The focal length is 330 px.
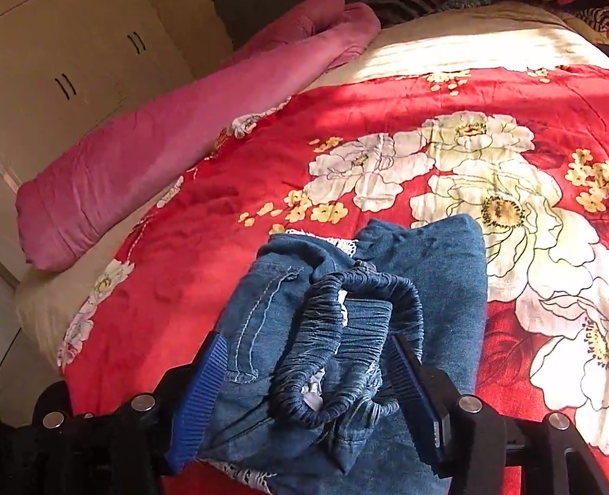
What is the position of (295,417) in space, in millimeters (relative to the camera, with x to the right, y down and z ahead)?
(-5, 88, 153)

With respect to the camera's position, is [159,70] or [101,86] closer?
[101,86]

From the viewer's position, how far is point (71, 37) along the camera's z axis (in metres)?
1.662

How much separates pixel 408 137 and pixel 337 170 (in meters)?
0.104

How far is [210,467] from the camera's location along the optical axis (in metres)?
0.203

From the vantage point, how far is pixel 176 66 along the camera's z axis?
2.547m

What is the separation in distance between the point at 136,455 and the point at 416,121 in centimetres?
48.4

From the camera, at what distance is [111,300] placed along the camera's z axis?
1.387 ft

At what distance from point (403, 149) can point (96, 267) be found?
60.4 centimetres

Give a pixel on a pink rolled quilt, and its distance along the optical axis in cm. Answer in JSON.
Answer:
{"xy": [182, 157], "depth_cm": 71.6}

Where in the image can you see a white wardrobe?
(17,67)

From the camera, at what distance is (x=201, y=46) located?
2.411m

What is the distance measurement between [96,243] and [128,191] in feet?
0.517

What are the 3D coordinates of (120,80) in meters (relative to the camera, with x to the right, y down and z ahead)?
(-1.515, -1.384, 2.114)

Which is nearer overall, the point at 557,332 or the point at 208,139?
the point at 557,332

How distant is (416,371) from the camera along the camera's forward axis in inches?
3.54

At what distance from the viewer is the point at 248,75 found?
30.43 inches

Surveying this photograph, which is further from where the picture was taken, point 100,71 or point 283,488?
point 100,71

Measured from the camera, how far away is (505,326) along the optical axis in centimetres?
18.1
